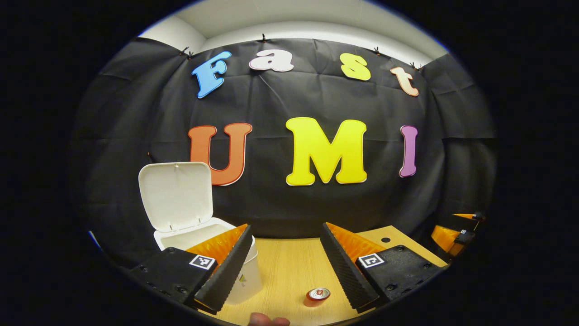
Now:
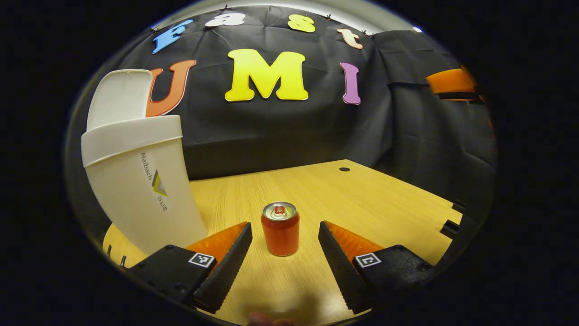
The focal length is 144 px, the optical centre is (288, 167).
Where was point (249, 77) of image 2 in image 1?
[310, 158]
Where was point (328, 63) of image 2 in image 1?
[388, 128]
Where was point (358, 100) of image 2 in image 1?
[413, 170]
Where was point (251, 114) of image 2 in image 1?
[310, 197]
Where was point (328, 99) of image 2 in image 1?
[385, 177]
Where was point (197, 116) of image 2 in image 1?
[259, 194]
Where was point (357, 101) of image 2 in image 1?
[412, 172]
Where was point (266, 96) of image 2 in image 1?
[326, 181]
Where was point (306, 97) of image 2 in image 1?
[364, 178]
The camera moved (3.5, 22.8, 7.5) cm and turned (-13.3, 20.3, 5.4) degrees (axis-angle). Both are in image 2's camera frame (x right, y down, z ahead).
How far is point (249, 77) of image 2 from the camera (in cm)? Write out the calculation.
Same point in image 1: (310, 158)
Lens distortion: too large to triangulate
Depth ≈ 45.6 cm
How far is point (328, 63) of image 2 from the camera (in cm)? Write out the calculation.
Same point in image 1: (388, 128)
Lens distortion: too large to triangulate
Depth ≈ 53.0 cm
